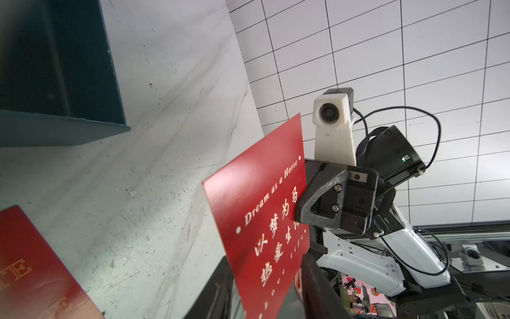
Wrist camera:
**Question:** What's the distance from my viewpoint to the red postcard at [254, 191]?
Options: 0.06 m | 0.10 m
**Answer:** 0.10 m

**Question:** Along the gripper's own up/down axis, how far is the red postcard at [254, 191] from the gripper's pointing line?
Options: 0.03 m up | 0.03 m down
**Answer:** 0.03 m up

